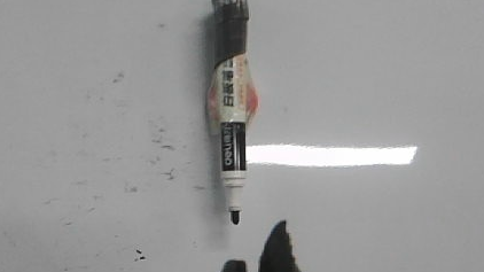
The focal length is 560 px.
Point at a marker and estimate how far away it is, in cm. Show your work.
Location: (229, 94)
Opposite edges: (207, 103), (257, 103)
Size in the image = 257 − 207 = 50 px
Real size ≈ 2.9 cm
Depth = focal length × real size ÷ size in the image = 560 × 2.9 ÷ 50 = 32.5 cm
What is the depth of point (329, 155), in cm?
34.5
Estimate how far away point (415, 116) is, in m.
0.35
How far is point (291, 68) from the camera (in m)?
0.34
